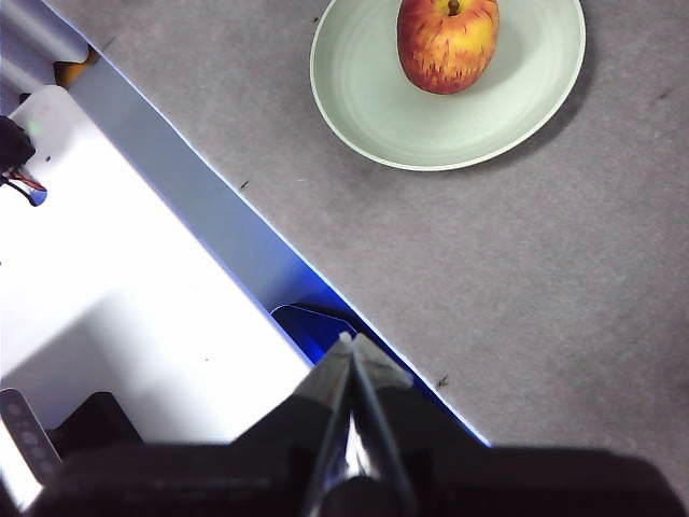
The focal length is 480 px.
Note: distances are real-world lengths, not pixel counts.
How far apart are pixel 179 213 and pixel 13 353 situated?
0.589 feet

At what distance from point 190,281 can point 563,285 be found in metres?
0.276

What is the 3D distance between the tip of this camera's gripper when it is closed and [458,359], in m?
0.210

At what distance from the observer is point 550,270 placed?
327 mm

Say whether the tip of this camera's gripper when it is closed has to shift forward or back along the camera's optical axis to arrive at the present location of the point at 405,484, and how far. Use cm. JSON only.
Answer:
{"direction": "back", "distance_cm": 6.3}

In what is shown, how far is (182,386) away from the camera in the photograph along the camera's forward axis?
1.193ft

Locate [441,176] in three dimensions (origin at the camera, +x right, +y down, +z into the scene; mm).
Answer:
(66, -60, 362)

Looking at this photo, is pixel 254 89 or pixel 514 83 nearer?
pixel 514 83

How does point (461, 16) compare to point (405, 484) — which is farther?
point (461, 16)

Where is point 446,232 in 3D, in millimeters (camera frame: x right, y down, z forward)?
(67, -18, 351)

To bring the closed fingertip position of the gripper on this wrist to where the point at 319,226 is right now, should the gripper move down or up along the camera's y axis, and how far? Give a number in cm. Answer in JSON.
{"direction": "up", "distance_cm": 4.9}

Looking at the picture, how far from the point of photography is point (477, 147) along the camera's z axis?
353 millimetres

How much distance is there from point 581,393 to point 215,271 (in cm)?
27.3

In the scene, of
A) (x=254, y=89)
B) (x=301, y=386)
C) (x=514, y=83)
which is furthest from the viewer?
(x=254, y=89)

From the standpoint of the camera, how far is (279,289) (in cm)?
113.3

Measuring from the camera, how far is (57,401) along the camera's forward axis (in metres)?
0.384

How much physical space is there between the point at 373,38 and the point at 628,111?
20.4cm

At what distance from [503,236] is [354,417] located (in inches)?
9.98

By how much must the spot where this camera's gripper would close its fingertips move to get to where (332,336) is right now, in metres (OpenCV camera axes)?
(-0.043, 0.139, 0.866)

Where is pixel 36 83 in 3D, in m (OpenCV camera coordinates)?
(-0.915, -0.501, 1.403)

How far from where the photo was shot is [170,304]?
383 millimetres

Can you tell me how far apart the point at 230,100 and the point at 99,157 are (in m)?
0.130

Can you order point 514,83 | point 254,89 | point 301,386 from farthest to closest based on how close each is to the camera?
1. point 254,89
2. point 514,83
3. point 301,386

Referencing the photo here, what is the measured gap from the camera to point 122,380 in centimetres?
37.6

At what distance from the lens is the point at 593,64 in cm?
35.6

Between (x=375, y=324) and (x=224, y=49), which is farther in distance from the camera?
(x=224, y=49)

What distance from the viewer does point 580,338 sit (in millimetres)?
312
